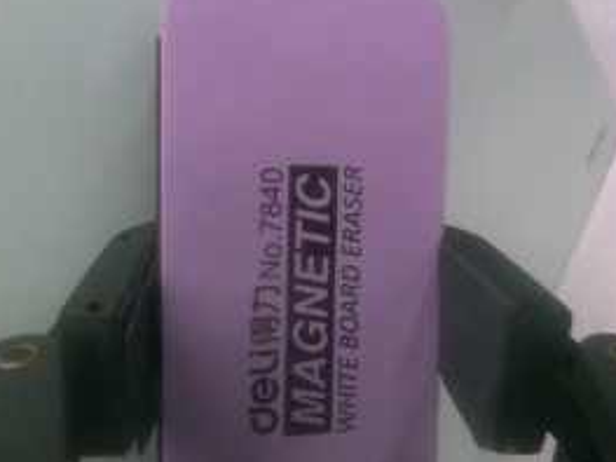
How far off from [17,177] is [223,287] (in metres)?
0.047

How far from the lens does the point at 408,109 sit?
8.5 cm

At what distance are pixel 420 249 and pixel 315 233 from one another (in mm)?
18

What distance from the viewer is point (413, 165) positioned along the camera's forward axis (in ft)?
0.279

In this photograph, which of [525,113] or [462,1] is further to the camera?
[525,113]

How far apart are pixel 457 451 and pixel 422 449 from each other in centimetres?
9.7

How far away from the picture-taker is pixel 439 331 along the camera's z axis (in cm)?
8.9

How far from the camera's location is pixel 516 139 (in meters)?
0.185

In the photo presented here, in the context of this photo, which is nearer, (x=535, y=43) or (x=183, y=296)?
(x=183, y=296)

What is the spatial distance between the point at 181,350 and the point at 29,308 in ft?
0.121

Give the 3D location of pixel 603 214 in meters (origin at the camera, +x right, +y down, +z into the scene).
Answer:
(0.118, -0.007, 0.221)

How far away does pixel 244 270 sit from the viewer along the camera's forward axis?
7.7 centimetres

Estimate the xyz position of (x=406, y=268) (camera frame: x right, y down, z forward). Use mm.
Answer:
(16, 6, 85)

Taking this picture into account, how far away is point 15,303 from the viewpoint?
0.291 feet

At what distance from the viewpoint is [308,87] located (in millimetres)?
80

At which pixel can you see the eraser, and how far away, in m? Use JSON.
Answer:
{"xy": [310, 254], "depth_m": 0.080}

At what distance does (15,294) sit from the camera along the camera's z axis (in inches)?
3.49

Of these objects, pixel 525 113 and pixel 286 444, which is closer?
pixel 286 444
